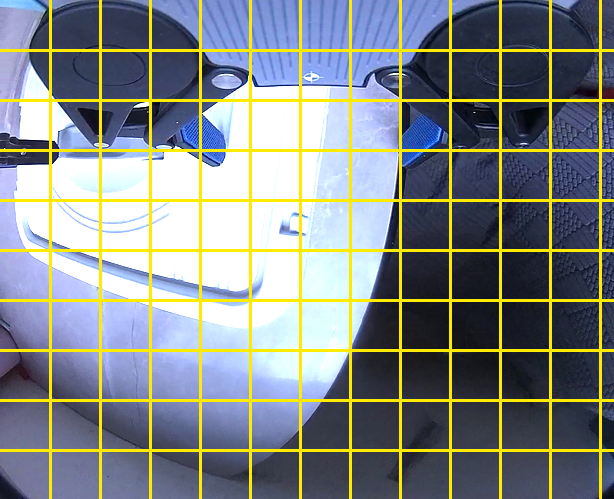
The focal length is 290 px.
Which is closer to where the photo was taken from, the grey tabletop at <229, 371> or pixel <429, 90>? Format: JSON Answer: {"value": "pixel <429, 90>"}
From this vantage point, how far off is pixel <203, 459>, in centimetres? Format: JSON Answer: {"value_cm": 24.0}
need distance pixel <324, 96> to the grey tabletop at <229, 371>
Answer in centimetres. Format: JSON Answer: {"value_cm": 19.6}
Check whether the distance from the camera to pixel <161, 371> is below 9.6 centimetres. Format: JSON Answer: {"value": false}
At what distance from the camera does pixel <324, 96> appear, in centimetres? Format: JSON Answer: {"value_cm": 13.7}
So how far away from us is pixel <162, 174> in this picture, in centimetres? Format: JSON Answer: {"value_cm": 16.4}
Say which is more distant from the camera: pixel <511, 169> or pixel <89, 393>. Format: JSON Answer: {"value": "pixel <511, 169>"}
